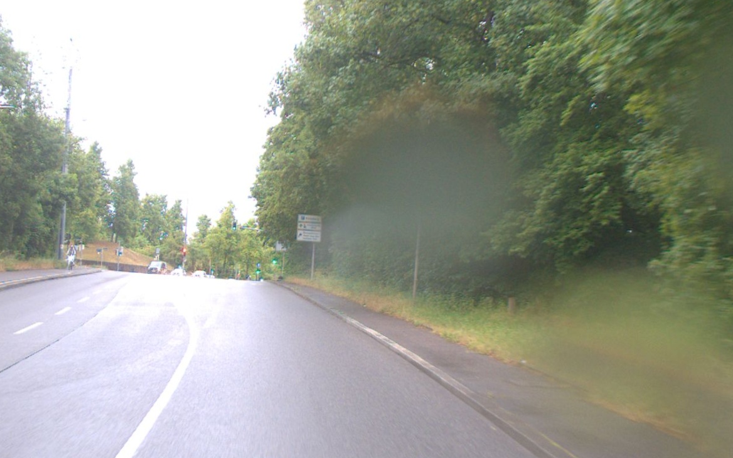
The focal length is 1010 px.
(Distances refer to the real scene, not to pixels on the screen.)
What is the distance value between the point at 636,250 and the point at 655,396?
14297 mm

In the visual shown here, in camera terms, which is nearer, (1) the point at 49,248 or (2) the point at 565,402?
(2) the point at 565,402

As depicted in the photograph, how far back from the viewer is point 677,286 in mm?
13385

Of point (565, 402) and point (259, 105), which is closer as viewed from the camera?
point (565, 402)

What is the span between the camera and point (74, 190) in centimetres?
7745

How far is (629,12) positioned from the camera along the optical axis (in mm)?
10108

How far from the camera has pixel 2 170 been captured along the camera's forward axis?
5739 centimetres

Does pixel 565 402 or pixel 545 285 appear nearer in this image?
pixel 565 402

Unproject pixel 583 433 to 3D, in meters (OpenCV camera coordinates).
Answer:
(1.83, 1.64, 8.58)

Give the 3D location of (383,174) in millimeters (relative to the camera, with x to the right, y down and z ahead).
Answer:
(458, -1447, 28653)

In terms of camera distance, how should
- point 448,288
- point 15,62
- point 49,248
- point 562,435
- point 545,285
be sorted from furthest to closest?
1. point 49,248
2. point 15,62
3. point 448,288
4. point 545,285
5. point 562,435

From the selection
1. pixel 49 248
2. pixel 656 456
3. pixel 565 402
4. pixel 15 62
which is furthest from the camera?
pixel 49 248

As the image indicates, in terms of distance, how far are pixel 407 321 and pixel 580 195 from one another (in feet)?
15.6

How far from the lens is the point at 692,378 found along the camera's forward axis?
1039cm

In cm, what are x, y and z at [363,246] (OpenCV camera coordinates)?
(-13, 76, 4619)

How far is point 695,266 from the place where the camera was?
11938 millimetres

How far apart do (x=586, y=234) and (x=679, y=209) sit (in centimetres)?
985

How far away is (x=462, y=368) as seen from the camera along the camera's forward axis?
528 inches

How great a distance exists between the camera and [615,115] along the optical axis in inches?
998

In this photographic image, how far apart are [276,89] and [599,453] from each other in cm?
2307

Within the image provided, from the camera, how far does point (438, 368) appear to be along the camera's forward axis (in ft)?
44.3

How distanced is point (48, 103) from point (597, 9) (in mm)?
64179

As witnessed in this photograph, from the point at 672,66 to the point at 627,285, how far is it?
13.6 meters
